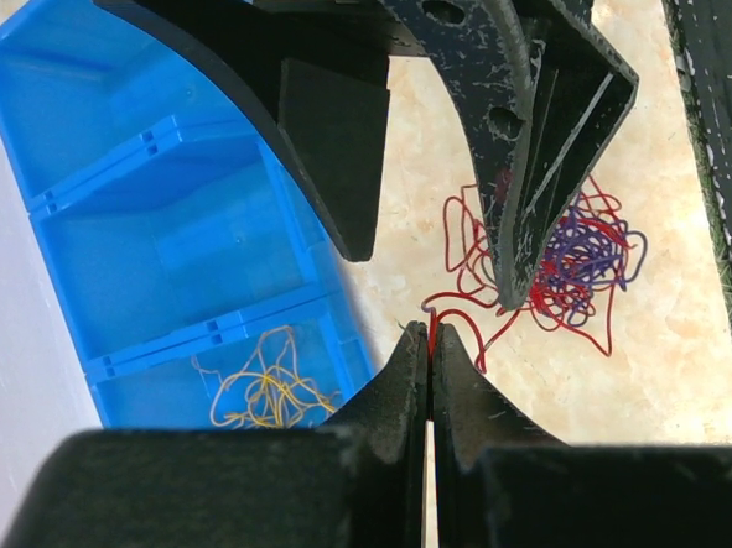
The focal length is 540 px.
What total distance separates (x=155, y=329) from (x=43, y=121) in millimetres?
221

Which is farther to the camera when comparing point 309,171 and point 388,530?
point 309,171

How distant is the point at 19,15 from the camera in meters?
0.475

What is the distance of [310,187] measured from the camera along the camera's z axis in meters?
0.186

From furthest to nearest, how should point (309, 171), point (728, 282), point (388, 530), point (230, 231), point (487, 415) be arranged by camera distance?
point (230, 231)
point (728, 282)
point (309, 171)
point (487, 415)
point (388, 530)

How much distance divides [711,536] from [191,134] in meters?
0.430

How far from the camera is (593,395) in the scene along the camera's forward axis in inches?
15.68

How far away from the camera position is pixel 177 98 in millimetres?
554

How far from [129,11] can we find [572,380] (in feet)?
1.234

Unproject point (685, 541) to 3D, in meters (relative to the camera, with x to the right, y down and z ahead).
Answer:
(0.018, 0.015, 0.029)

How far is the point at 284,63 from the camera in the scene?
16.6 cm

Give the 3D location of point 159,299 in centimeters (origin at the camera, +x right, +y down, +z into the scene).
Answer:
(-21.1, 2.7, 58.2)

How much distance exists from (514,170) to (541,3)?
37 mm

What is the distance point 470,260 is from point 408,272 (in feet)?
0.189

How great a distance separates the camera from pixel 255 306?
0.417m

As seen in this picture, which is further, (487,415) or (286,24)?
(286,24)

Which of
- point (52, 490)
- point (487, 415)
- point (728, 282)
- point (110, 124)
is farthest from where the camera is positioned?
point (110, 124)

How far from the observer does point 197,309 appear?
58.7 centimetres

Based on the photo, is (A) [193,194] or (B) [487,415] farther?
(A) [193,194]

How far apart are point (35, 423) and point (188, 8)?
2.260ft

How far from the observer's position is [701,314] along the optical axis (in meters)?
0.350

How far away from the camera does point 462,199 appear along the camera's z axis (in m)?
0.425

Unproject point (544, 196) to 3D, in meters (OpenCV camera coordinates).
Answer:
(0.054, -0.024, 0.157)
